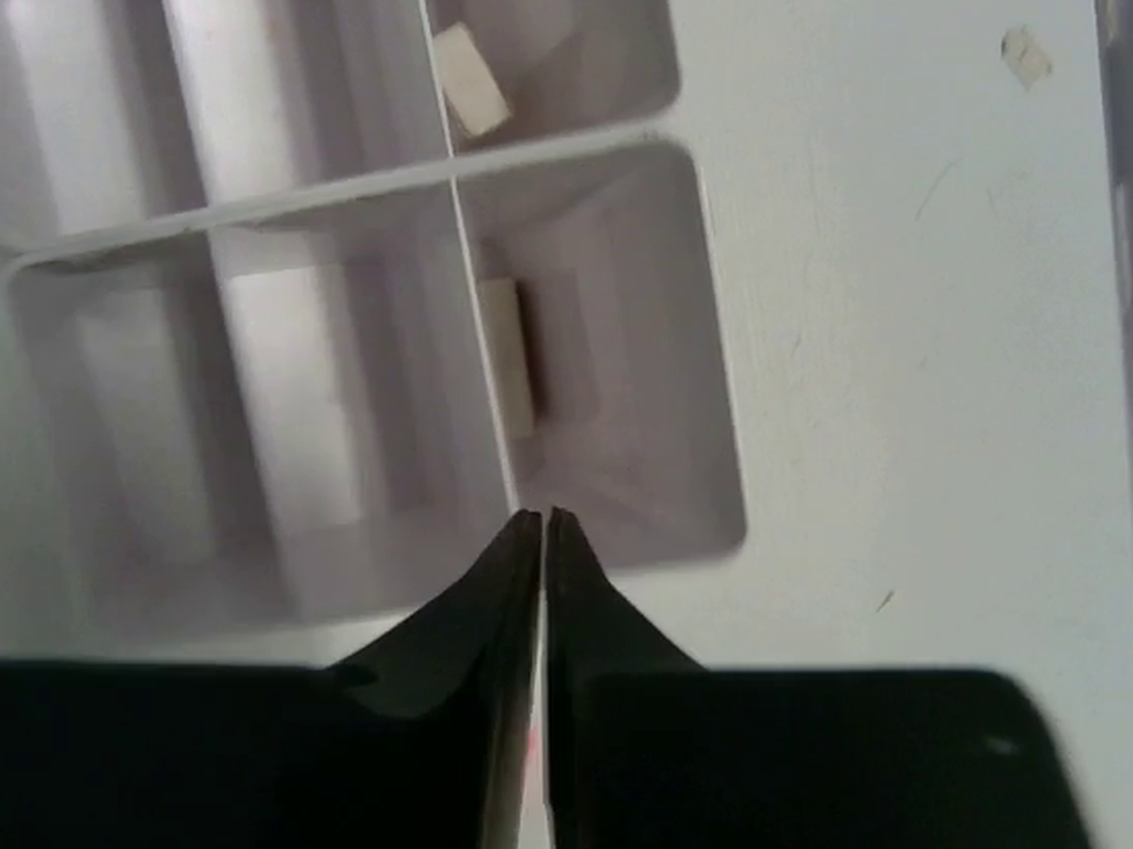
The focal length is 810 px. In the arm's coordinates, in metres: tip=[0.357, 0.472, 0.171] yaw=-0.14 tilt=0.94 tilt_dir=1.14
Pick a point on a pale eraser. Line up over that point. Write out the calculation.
Pale eraser: at (476, 97)
Going straight down, the gripper lands at: (408, 481)
Error right in the image ≈ 0.007 m
Error up in the image ≈ 0.114 m
Image right, in the arm's axes = (cos(yaw), sin(yaw)) = (cos(-0.14), sin(-0.14)) = (0.990, -0.140)
Image up, in the arm's axes = (-sin(yaw), cos(yaw)) = (0.140, 0.990)
Move = error right × image right + error up × image up = 0.007 × (0.990, -0.140) + 0.114 × (0.140, 0.990) = (0.023, 0.112) m
Target = tip + move = (0.357, 0.472) + (0.023, 0.112) = (0.380, 0.584) m
Length of the move = √(0.023² + 0.112²) = 0.114 m
Lined up before the move (within 0.02 m)? 0.114 ≥ 0.02, so no
